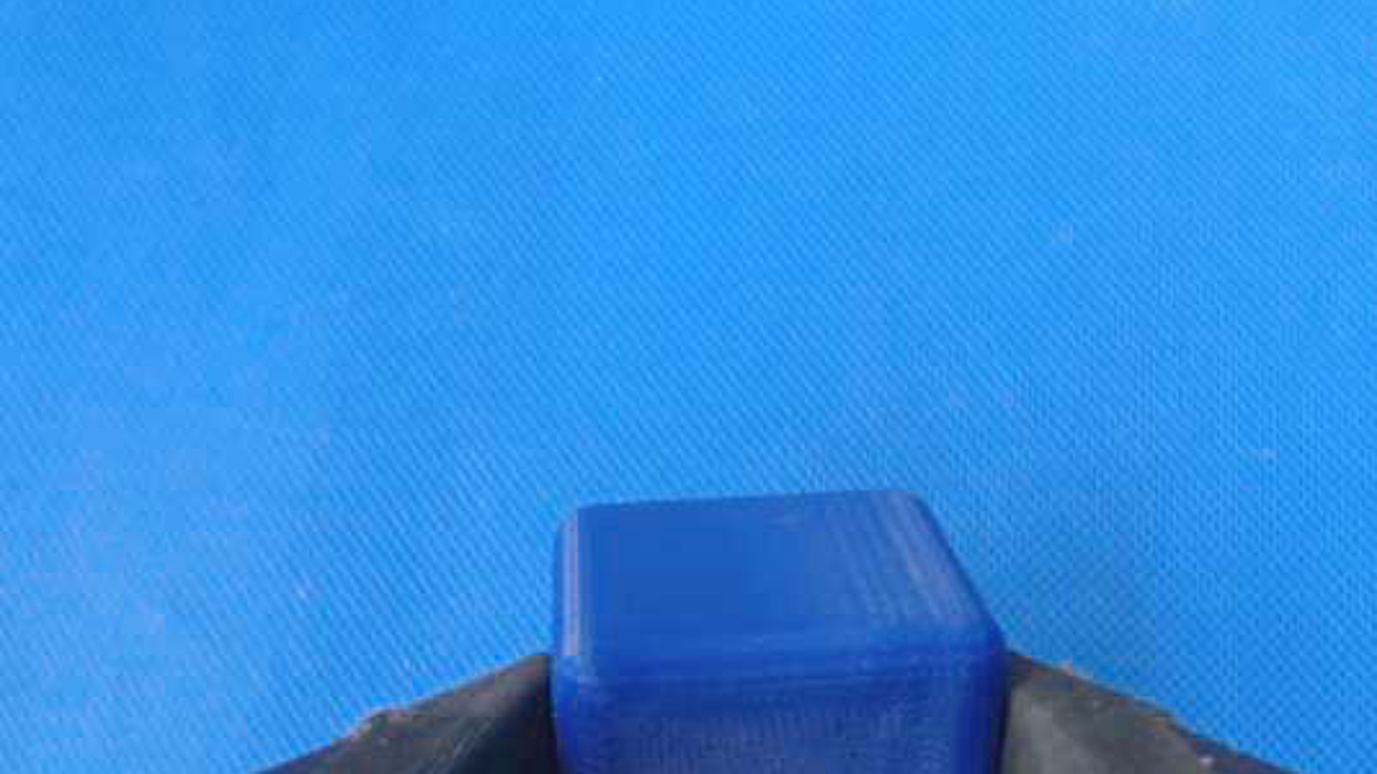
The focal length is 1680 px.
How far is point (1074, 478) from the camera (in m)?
0.22
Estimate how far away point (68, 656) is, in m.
0.21
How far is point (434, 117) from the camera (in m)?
0.24
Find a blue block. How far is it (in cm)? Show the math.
Position in the image: (780, 672)
Edge pixels: (560, 759), (998, 727)
Apparent size = √((998 − 560)² + (759 − 727)²) = 439 px
Real size ≈ 3.6 cm
Depth = focal length × real size ÷ apparent size = 1680 × 3.6 ÷ 439 = 13.8 cm
